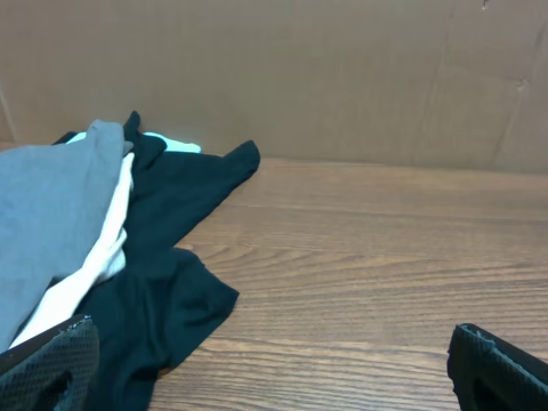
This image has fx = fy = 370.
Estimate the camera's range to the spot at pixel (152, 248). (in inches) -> 15 inches
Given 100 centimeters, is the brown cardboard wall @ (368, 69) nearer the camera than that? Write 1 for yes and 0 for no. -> 1
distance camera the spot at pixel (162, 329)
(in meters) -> 0.28 meters
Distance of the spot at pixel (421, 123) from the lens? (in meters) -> 0.60 meters
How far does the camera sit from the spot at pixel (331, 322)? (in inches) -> 13 inches
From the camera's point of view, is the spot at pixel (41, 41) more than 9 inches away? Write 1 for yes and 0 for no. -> 1
